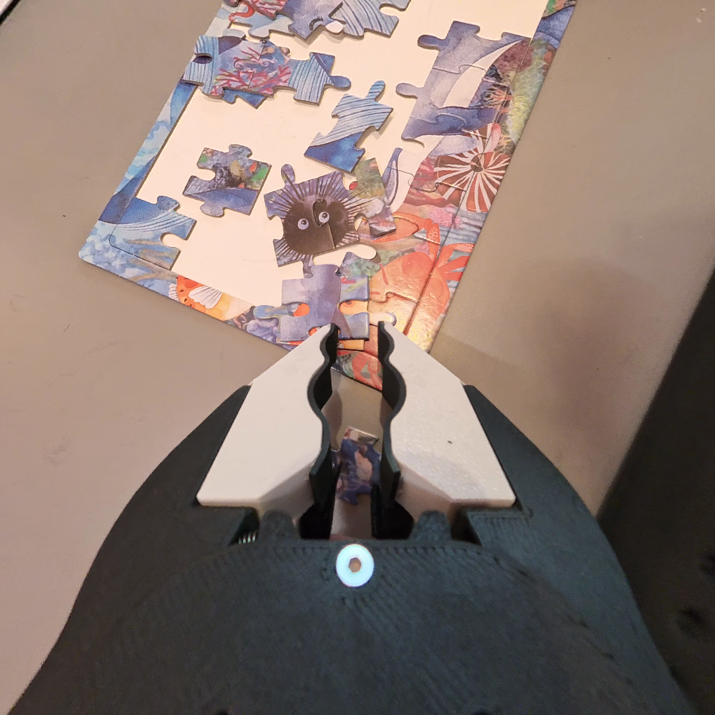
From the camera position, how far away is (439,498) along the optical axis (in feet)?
0.21

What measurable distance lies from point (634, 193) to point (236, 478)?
221 millimetres

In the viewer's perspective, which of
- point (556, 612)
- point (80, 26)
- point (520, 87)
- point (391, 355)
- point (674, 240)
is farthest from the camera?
point (80, 26)

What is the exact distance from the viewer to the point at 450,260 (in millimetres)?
159

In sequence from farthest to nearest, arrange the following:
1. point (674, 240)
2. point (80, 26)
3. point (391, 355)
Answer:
1. point (80, 26)
2. point (674, 240)
3. point (391, 355)

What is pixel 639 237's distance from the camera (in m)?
0.15

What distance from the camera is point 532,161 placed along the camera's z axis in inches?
6.43

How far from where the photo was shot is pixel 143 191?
188 mm

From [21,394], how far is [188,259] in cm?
12.5

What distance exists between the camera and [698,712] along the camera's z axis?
0.10 meters

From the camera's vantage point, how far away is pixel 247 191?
179mm

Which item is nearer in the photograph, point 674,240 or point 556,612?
point 556,612

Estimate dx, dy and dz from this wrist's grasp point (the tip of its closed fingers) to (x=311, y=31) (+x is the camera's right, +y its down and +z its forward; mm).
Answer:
(-29, -192, 39)

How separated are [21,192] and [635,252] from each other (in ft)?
1.21

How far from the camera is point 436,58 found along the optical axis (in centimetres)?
18.0

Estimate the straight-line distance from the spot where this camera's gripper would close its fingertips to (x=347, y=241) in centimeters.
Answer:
5.2

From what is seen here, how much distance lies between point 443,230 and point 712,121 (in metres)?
0.15

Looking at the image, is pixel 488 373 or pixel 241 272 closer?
pixel 488 373

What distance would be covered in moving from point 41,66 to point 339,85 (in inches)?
8.73

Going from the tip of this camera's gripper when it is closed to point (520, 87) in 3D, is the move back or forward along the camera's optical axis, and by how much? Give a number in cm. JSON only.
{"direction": "forward", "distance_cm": 1.9}

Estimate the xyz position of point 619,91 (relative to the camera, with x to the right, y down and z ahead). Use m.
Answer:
(0.143, -0.145, 0.164)

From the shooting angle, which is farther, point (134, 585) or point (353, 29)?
point (353, 29)

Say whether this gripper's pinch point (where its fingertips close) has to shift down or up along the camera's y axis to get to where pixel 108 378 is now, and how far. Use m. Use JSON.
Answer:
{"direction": "down", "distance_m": 0.027}

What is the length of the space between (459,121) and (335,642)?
0.23 meters

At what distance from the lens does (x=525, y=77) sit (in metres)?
0.17

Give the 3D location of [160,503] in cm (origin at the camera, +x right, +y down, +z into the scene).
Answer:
(-4.1, 3.0, 6.2)

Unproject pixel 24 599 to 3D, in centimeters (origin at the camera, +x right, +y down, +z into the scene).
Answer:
(-17.2, 12.5, 15.5)
